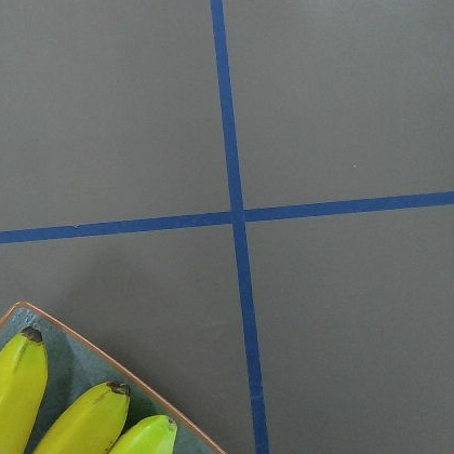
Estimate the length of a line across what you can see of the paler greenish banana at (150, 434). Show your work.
True size ~ 3.4 cm
Edges: (122, 434), (175, 434)
Apparent size = 175 - 122 = 53 px
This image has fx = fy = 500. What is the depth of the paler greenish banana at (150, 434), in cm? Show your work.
Distance from the camera = focal length * true size / apparent size = 500 * 3.4 / 53 = 32.1 cm
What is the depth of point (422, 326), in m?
0.376
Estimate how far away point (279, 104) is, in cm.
41.8
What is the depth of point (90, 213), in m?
0.419
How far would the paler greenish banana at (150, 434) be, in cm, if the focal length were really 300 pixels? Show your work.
Distance from the camera = focal length * true size / apparent size = 300 * 3.4 / 53 = 19.2 cm
